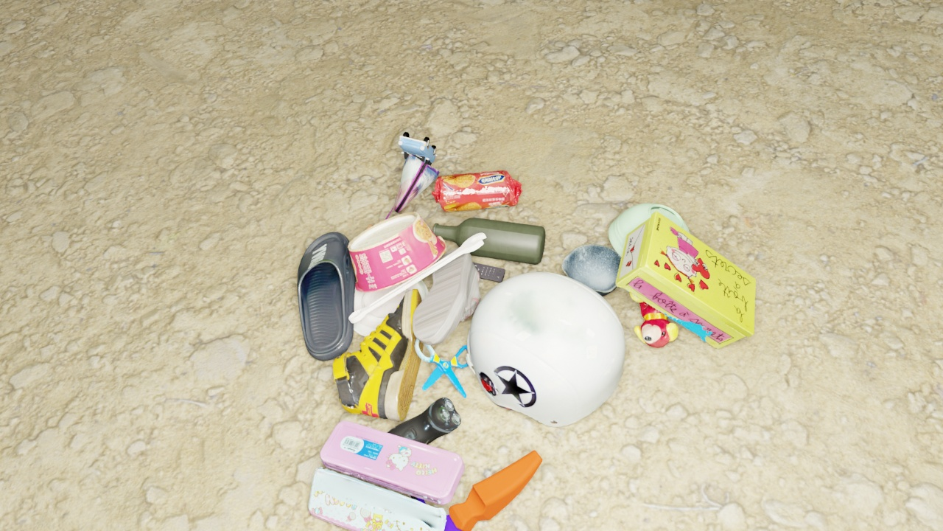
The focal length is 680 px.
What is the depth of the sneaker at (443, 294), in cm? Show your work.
Opposite edges: (470, 254), (426, 344)
True size parallel to the image plane ≈ 16.9 cm
Apparent size = √((470 − 426)² + (344 − 254)²) = 100 px
Distance from the camera = focal length × true size ÷ apparent size = 680 × 16.9 ÷ 100 = 114.9 cm
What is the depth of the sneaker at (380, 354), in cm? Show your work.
Opposite edges: (407, 292), (403, 420)
True size parallel to the image plane ≈ 20.9 cm
Apparent size = √((407 − 403)² + (420 − 292)²) = 128 px
Distance from the camera = focal length × true size ÷ apparent size = 680 × 20.9 ÷ 128 = 111.0 cm
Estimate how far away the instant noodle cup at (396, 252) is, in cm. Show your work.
Opposite edges: (356, 289), (443, 240)
True size parallel to the image plane ≈ 17.6 cm
Apparent size = √((443 − 356)² + (289 − 240)²) = 100 px
Distance from the camera = focal length × true size ÷ apparent size = 680 × 17.6 ÷ 100 = 119.7 cm
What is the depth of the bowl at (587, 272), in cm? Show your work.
Opposite edges: (564, 258), (616, 287)
True size parallel to the image plane ≈ 10.3 cm
Apparent size = √((616 − 564)² + (287 − 258)²) = 60 px
Distance from the camera = focal length × true size ÷ apparent size = 680 × 10.3 ÷ 60 = 116.7 cm
